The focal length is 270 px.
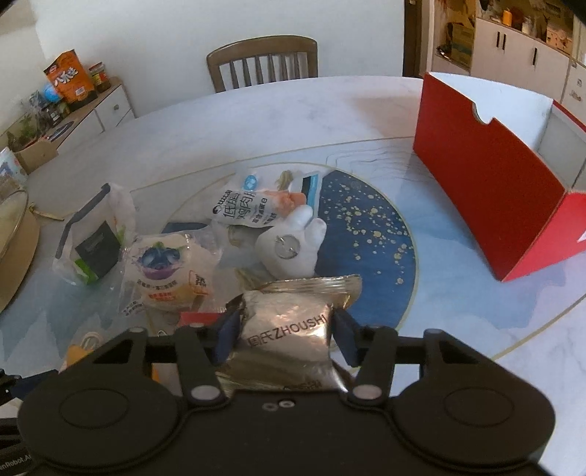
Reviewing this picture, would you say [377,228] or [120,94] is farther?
[120,94]

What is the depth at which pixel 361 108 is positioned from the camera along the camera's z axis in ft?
1.346

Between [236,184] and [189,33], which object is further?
[189,33]

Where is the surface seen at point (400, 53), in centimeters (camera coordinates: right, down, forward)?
(52.3, -89.9, 103.5)

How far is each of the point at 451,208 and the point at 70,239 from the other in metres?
0.380

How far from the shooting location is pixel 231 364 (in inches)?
4.74

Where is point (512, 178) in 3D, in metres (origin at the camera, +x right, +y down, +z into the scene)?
(0.171, -0.048, 0.159)

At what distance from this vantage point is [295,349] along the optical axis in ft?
0.393

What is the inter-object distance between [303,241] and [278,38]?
1.065 metres

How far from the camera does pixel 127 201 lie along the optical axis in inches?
10.00

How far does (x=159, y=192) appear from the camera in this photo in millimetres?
315

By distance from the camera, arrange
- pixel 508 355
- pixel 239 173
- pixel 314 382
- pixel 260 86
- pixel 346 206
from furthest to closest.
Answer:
1. pixel 260 86
2. pixel 239 173
3. pixel 346 206
4. pixel 508 355
5. pixel 314 382

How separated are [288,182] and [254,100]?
0.271m

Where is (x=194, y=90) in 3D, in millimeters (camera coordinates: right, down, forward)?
(-438, -673, 1053)

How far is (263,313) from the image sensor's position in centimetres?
13.2

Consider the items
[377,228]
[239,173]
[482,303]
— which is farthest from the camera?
[239,173]

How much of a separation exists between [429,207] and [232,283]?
8.07 inches

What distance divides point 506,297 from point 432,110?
0.208m

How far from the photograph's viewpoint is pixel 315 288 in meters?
0.155

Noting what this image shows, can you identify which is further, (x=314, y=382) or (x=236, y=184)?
(x=236, y=184)

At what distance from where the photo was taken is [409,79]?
51.7 centimetres

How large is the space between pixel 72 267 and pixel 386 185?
1.075 ft

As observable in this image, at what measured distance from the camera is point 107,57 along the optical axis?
802 mm
